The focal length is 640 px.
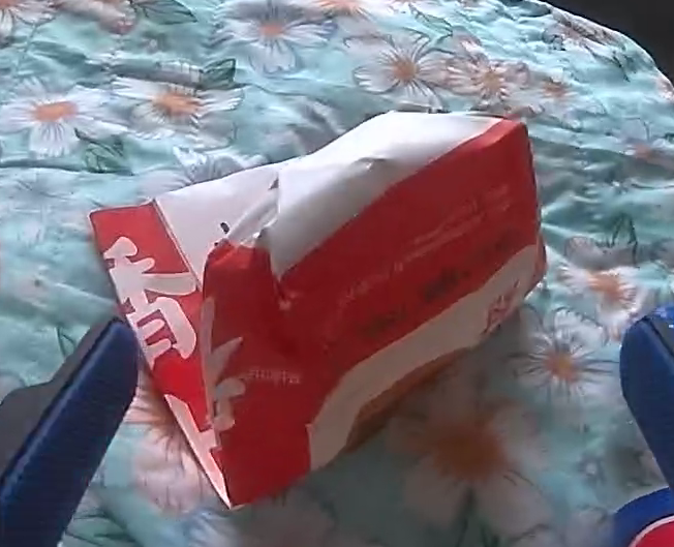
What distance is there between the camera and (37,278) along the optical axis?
0.726 ft

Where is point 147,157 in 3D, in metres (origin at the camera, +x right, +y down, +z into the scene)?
(-0.086, -0.050, 0.276)

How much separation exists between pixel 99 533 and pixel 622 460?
20.9 centimetres

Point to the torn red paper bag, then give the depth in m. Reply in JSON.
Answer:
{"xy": [351, 289], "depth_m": 0.176}

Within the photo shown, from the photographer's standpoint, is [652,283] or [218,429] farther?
[652,283]

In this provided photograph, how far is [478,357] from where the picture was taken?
263 mm

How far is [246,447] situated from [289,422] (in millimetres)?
14

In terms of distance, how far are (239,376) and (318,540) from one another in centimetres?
7.3

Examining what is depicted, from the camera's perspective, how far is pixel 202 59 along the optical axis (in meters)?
0.325

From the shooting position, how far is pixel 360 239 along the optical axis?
0.568ft

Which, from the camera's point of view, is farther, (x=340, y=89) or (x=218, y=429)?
(x=340, y=89)

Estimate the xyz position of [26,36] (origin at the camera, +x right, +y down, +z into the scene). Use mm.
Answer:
(-172, -121, 299)

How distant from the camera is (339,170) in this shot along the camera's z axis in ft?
0.558

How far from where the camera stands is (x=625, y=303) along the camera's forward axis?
31.2cm

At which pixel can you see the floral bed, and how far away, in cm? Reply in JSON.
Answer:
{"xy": [41, 123], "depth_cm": 26.9}

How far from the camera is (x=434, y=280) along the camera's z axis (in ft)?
0.645

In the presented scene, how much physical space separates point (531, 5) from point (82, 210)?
40.3 centimetres

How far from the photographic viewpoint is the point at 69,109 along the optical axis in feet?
0.917
